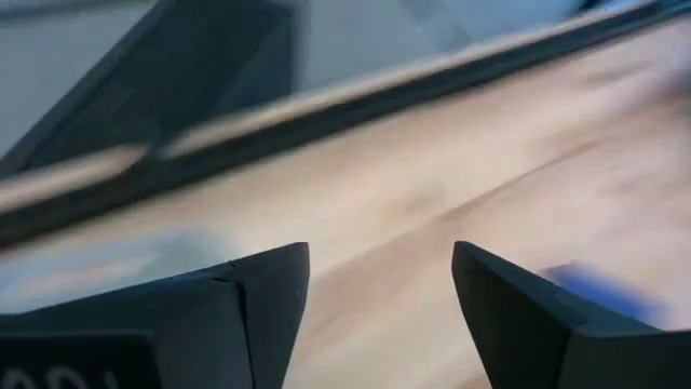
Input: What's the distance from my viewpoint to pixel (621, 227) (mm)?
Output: It's 290 mm away.
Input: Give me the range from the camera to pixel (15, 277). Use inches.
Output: Roughly 7.9 in.
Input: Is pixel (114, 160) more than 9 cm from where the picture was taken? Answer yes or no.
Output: Yes
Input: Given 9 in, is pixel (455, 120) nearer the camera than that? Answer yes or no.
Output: No
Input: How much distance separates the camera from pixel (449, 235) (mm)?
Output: Depth: 260 mm.
